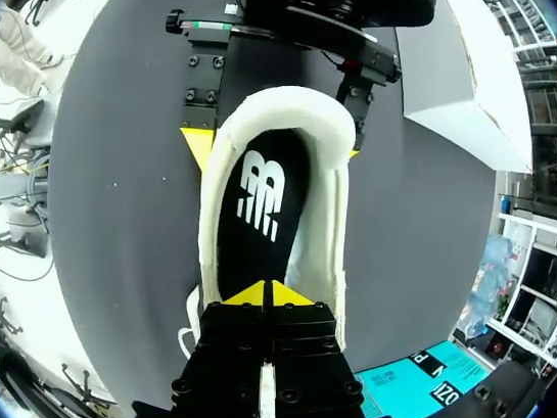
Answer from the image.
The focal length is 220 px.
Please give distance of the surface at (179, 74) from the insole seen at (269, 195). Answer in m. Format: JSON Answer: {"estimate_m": 0.139}
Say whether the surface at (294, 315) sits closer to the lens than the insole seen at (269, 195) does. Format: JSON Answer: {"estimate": true}
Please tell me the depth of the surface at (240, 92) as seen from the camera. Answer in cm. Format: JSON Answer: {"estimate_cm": 16.7}
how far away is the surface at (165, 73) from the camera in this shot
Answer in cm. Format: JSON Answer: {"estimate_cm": 14.9}
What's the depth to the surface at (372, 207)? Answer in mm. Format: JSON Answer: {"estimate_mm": 207}
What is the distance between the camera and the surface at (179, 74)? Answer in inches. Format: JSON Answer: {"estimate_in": 6.0}
